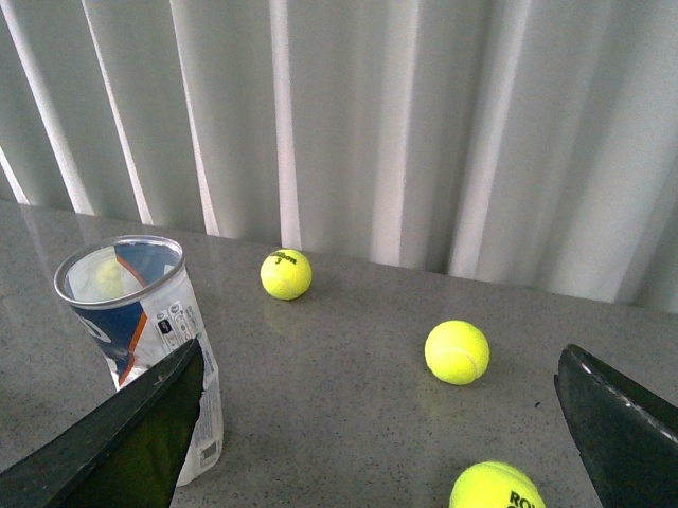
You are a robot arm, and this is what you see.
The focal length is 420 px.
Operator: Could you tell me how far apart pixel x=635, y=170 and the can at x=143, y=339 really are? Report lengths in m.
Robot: Roughly 0.567 m.
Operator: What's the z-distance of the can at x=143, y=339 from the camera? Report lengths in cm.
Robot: Roughly 25.8 cm.
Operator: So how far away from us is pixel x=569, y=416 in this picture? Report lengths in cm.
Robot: Roughly 9.6 cm.
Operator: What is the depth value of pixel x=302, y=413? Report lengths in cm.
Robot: Roughly 42.4 cm.
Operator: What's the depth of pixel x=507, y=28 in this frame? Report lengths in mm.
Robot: Roughly 472 mm.
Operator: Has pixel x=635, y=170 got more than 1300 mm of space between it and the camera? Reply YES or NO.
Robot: NO.
